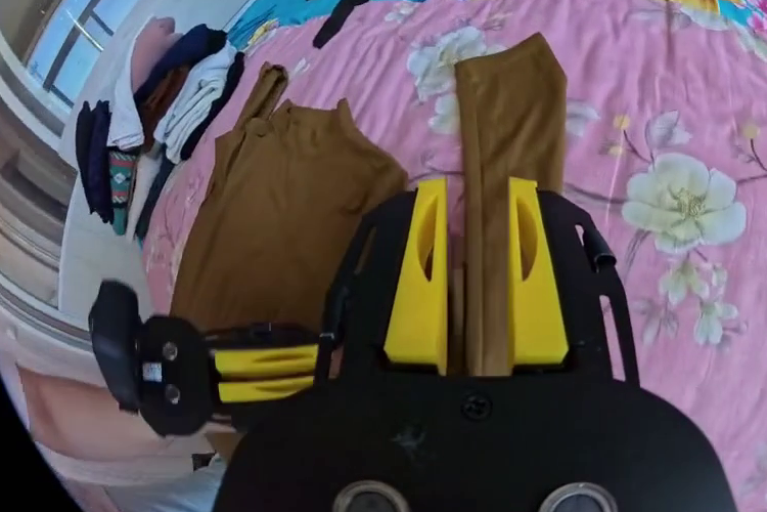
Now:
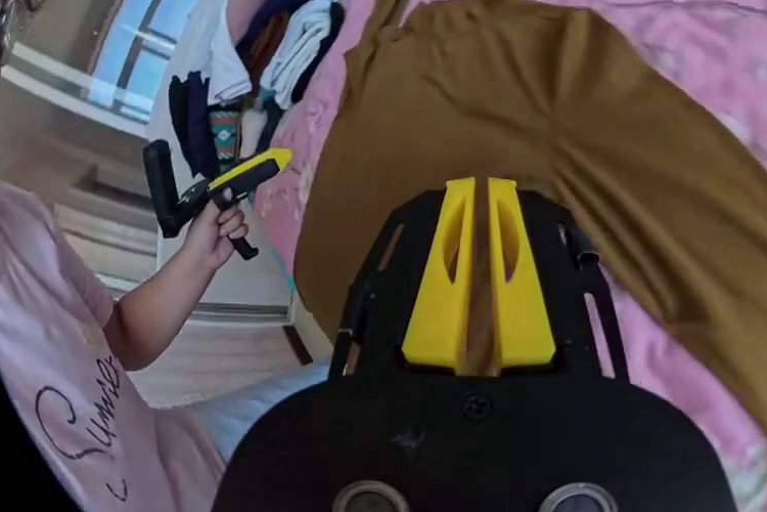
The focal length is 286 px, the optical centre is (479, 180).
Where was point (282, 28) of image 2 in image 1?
[180, 81]
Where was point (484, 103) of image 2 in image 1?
[304, 251]
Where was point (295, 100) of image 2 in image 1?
[183, 158]
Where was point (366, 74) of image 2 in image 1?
[230, 167]
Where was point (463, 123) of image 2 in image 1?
[287, 265]
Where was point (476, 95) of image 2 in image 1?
[300, 238]
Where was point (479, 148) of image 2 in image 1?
[293, 299]
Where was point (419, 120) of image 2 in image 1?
[258, 243]
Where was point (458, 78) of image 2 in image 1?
[291, 211]
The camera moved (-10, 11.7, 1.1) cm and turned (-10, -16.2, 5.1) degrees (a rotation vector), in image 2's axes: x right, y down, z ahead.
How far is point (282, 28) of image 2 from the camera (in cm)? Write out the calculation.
Same point in image 1: (180, 81)
Lens distortion: too large to triangulate
Depth ~ 55.9 cm
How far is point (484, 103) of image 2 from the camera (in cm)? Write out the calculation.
Same point in image 1: (304, 251)
Lens distortion: too large to triangulate
Depth ~ 29.8 cm
